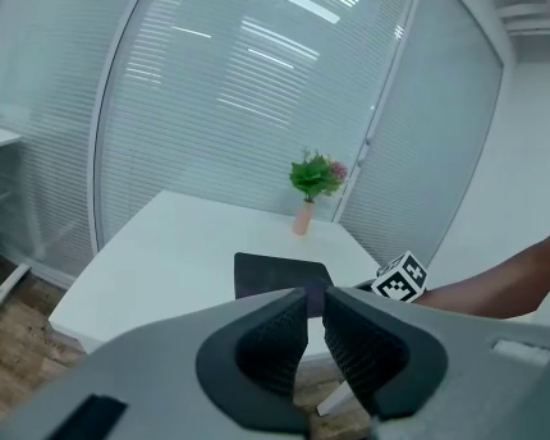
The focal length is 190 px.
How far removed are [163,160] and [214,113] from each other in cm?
27.2

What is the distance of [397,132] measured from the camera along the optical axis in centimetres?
76.7

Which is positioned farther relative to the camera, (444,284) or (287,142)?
(444,284)

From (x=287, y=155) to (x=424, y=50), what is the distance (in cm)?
94.7

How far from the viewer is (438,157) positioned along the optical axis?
86.4 centimetres

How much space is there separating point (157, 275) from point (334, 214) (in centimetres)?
77.1

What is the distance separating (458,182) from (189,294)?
164.3 cm

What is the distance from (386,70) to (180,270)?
1.084m

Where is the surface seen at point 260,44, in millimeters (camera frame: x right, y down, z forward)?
(-90, -644, 552)

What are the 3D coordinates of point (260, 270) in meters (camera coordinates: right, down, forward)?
(-0.039, 0.128, 0.499)

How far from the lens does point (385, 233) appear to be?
1044 mm

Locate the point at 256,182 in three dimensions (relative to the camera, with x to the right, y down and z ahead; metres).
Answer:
(-0.080, -0.155, 0.800)

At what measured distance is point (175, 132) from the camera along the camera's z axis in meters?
0.672

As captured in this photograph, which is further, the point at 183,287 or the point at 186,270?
the point at 186,270

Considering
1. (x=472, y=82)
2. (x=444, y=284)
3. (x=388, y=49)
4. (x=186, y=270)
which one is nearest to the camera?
(x=186, y=270)

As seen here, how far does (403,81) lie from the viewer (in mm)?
647

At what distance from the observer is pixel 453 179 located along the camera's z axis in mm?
961

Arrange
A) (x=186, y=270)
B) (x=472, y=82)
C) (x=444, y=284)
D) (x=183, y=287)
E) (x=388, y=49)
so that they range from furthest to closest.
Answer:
(x=444, y=284), (x=472, y=82), (x=388, y=49), (x=186, y=270), (x=183, y=287)

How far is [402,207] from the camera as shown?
0.980 meters

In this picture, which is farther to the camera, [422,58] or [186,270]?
[422,58]

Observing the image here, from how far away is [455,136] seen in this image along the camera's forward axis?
812mm

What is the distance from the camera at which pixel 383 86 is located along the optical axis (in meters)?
0.656

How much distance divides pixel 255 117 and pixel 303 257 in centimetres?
54.4
